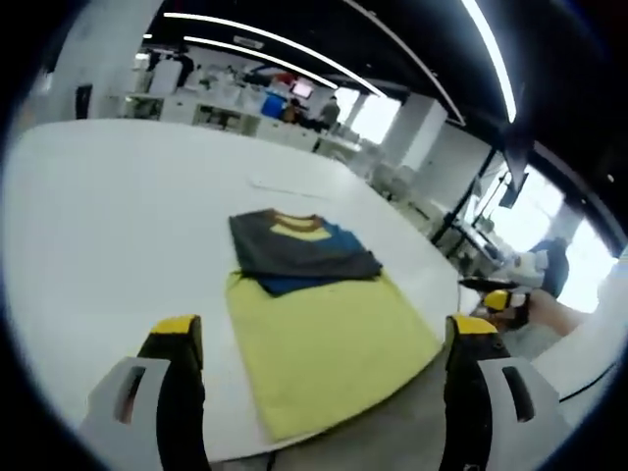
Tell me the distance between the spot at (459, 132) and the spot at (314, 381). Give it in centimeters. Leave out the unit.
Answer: 572
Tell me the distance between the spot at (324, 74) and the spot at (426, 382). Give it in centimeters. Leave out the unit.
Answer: 874
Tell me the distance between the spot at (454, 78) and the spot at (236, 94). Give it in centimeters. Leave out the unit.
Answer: 365
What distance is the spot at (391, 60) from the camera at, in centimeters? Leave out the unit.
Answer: 317
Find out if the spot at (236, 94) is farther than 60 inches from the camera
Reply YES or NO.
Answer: YES
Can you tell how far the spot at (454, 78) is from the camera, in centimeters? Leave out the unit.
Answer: 244
